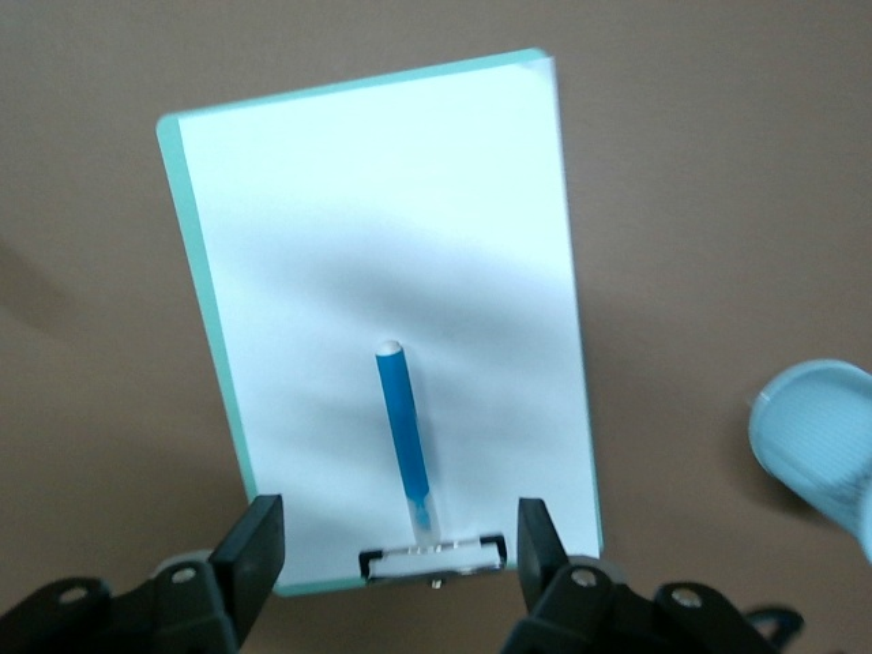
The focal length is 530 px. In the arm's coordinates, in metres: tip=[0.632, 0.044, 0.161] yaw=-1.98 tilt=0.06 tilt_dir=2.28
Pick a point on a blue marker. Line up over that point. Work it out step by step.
Blue marker: at (388, 354)
Going straight down, the gripper lands at: (425, 382)
Error right in the image ~ -0.020 m
Error up in the image ~ 0.019 m
Image right, in the arm's axes = (cos(yaw), sin(yaw)) = (cos(-1.98), sin(-1.98)) = (-0.398, -0.917)
Image up, in the arm's axes = (-sin(yaw), cos(yaw)) = (0.917, -0.398)
Move = error right * image right + error up * image up = -0.020 * (-0.398, -0.917) + 0.019 * (0.917, -0.398) = (0.025, 0.011) m
Goal = tip + move = (0.632, 0.044) + (0.025, 0.011) = (0.657, 0.055) m
Distance to move = sqrt(0.025**2 + 0.011**2) = 0.027 m
Lined up before moving (within 0.02 m)? 0.027 >= 0.02, so no
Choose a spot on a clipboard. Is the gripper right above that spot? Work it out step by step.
Clipboard: at (359, 214)
Going straight down, the gripper lands at: (425, 382)
Error right in the image ~ -0.036 m
Error up in the image ~ 0.101 m
Image right, in the arm's axes = (cos(yaw), sin(yaw)) = (cos(-1.98), sin(-1.98)) = (-0.398, -0.917)
Image up, in the arm's axes = (-sin(yaw), cos(yaw)) = (0.917, -0.398)
Move = error right * image right + error up * image up = -0.036 * (-0.398, -0.917) + 0.101 * (0.917, -0.398) = (0.107, -0.007) m
Goal = tip + move = (0.632, 0.044) + (0.107, -0.007) = (0.739, 0.037) m
Distance to move = sqrt(0.107**2 + (-0.007)**2) = 0.107 m
Lined up (within 0.02 m)? 0.107 >= 0.02, so no
